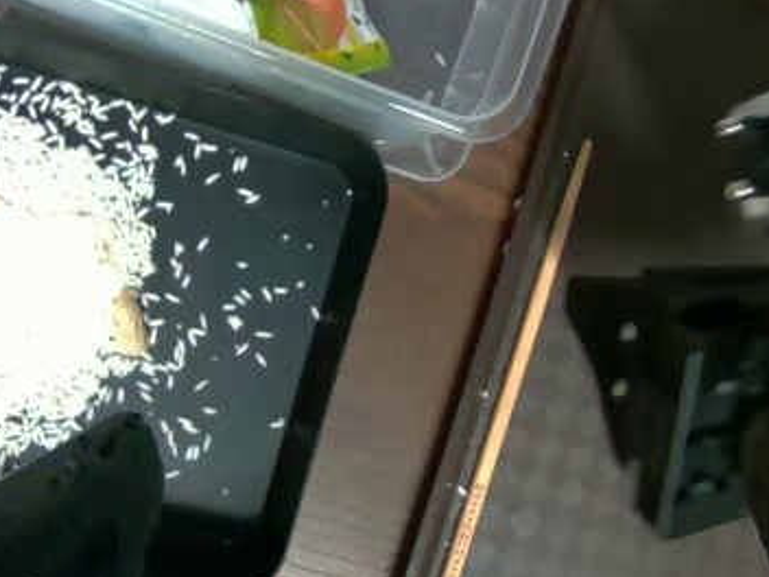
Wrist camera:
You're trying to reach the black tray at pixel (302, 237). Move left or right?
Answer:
left
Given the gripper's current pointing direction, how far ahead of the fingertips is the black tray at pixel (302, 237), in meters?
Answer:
0.202 m
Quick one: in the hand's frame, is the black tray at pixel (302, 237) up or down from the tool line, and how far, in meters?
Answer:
down 0.082 m
